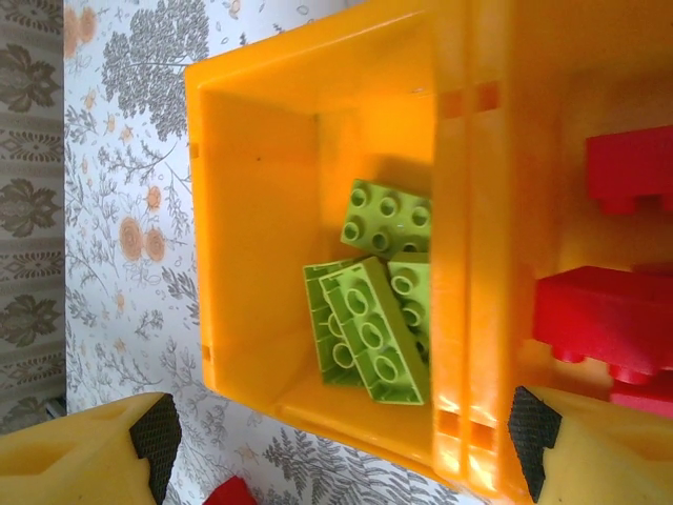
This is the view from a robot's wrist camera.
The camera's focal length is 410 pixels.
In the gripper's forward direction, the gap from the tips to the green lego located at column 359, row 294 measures 0.088 meters.
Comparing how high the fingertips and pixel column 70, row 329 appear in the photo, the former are lower.
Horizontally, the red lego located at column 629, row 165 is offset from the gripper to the right.
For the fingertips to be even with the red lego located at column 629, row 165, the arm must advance 0.050 meters.
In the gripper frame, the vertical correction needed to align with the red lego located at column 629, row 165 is 0.044 meters up.
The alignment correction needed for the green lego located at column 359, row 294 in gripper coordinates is 0.008 meters right and 0.022 meters down.
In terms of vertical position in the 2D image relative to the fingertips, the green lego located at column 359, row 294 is further up.
